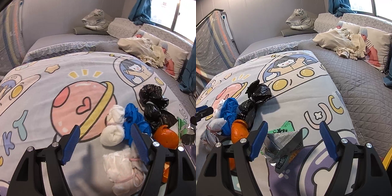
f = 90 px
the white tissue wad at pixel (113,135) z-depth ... 5.1 inches
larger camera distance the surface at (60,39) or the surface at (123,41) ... the surface at (60,39)
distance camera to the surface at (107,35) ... 63.4 inches
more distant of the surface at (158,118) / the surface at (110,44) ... the surface at (110,44)
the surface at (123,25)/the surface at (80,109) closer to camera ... the surface at (80,109)
